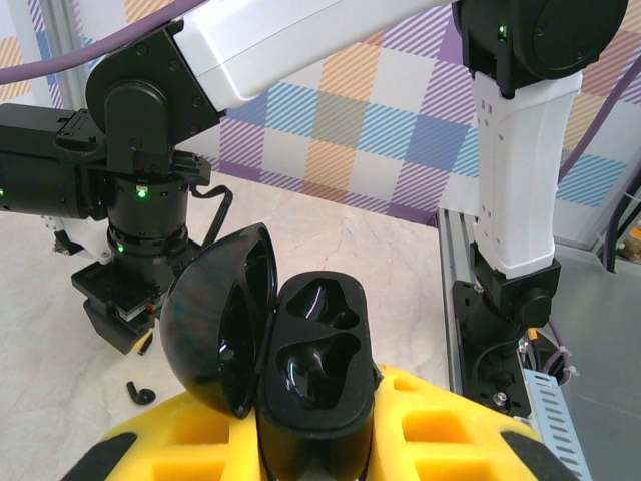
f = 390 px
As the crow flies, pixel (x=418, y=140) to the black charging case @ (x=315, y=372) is 67.3 cm.
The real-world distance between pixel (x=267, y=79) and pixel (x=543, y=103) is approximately 19.1 cm.
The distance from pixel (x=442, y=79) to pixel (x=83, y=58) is 55.2 cm.
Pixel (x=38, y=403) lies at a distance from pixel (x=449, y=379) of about 40.9 cm.
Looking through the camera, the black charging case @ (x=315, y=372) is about 7.8 cm away.
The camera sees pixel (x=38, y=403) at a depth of 34.7 cm.
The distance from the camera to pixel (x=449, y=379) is 44.2 cm.
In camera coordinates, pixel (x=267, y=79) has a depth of 23.2 cm.
